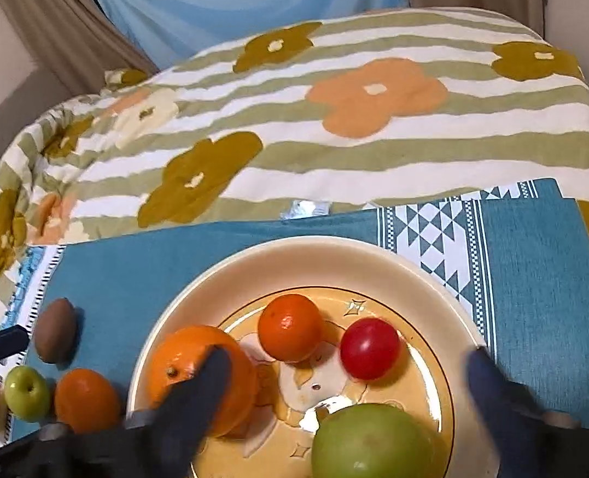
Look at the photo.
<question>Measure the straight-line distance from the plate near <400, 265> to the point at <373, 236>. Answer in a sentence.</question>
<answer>distance from the plate near <400, 265> to the point at <373, 236> is roughly 2.3 in</answer>
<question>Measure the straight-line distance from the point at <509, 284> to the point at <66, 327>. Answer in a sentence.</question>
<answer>distance from the point at <509, 284> to the point at <66, 327> is roughly 13.8 in</answer>
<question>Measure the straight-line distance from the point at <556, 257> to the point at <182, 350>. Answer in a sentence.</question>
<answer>distance from the point at <556, 257> to the point at <182, 350> is roughly 8.5 in</answer>
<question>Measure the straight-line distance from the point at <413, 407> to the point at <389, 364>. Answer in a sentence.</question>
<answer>distance from the point at <413, 407> to the point at <389, 364> is roughly 1.1 in</answer>
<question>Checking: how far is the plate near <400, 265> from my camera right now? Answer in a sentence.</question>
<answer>The plate near <400, 265> appears at a camera distance of 6.3 in.</answer>
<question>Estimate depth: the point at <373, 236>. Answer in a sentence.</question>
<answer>Along the camera's viewing axis, the point at <373, 236> is 8.6 in out.</answer>
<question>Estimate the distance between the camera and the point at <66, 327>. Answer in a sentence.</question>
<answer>The point at <66, 327> appears at a camera distance of 9.9 in.</answer>
